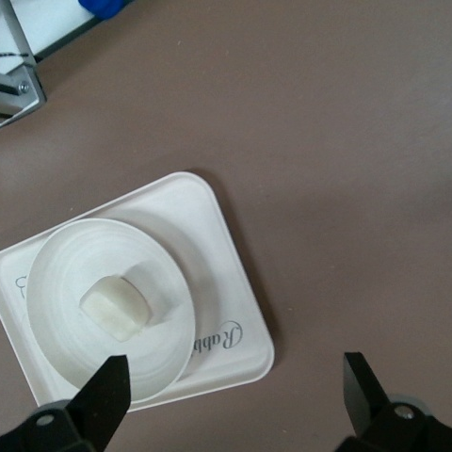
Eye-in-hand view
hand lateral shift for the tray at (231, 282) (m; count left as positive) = 0.017
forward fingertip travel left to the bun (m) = 0.180
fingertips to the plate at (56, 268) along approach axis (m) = 0.231
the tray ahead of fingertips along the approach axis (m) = 0.196
